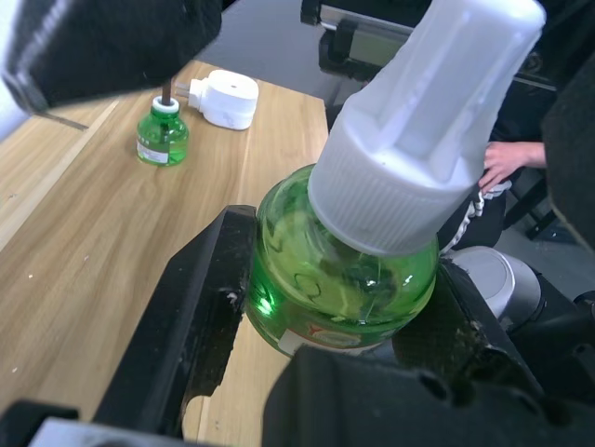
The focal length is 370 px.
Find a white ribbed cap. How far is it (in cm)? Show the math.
Location: (417, 141)
Edge pixels: (365, 88), (486, 144)
Size in pixels = √((486 − 365)² + (144 − 88)²) = 133 px
True size ≈ 2.3 cm
Depth = focal length × true size / size in pixels = 370 × 2.3 / 133 = 6.4 cm
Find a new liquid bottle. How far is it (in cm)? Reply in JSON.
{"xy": [345, 278], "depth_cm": 7.0}
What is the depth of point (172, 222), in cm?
30.9
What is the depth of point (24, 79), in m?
0.064
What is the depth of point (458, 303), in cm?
7.3
